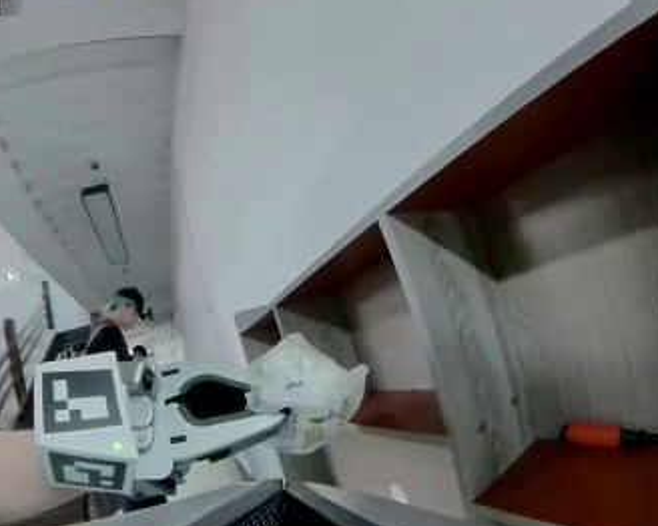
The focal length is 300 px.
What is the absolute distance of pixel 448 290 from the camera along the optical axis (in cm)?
27.1

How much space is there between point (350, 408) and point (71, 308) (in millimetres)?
6337

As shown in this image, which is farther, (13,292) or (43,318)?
(43,318)

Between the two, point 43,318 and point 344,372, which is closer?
point 344,372

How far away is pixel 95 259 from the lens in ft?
9.053

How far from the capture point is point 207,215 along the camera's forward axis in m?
1.418

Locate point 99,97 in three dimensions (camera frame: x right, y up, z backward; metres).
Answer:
(-1.273, 1.037, -1.421)

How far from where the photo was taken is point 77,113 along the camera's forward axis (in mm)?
1418

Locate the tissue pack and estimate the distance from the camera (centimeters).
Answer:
[317, 388], 22.9 centimeters

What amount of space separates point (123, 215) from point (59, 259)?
854 millimetres

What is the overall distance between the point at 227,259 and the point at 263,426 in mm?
1121

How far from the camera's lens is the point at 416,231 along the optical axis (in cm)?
27.6

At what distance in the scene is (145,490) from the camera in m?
0.161

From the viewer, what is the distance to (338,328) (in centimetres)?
55.4

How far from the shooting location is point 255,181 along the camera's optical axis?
86.5 cm

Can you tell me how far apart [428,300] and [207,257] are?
1503 mm

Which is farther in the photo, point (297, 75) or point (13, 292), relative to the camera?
point (13, 292)

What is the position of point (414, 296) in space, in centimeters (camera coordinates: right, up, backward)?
(7.1, -2.6, -25.1)
